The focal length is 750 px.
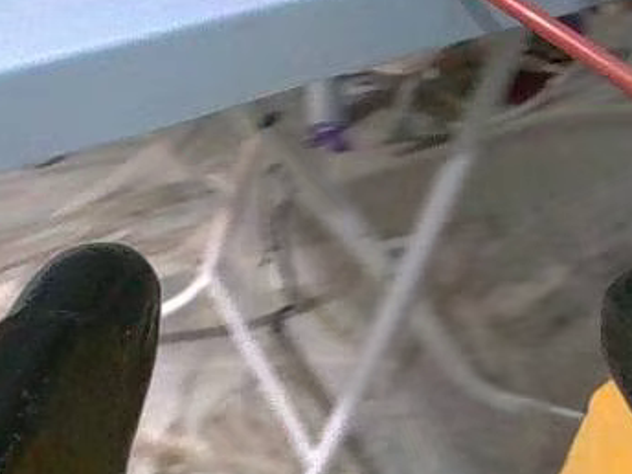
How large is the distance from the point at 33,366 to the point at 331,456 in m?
0.765

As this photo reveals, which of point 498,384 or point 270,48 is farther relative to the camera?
point 498,384

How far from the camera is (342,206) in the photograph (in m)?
0.745

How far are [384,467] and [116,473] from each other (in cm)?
93.5

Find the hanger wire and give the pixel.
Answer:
[563, 32]

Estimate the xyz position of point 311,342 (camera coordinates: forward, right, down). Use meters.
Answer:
(1.173, -0.006, 0.165)

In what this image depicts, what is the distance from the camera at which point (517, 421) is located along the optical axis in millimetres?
1013

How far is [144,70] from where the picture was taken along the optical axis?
328 mm

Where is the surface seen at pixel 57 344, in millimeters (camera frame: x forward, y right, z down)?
(72, -25, 10)

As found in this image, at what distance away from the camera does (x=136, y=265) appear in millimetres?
97

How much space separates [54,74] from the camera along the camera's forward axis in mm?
314

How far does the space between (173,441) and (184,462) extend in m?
0.039

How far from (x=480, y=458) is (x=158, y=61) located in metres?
0.794

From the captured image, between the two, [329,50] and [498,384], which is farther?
[498,384]

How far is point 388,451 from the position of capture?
3.268 ft

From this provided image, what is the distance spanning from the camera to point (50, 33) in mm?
332

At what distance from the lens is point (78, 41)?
0.323 m

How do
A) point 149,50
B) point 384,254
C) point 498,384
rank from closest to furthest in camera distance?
point 149,50 → point 384,254 → point 498,384
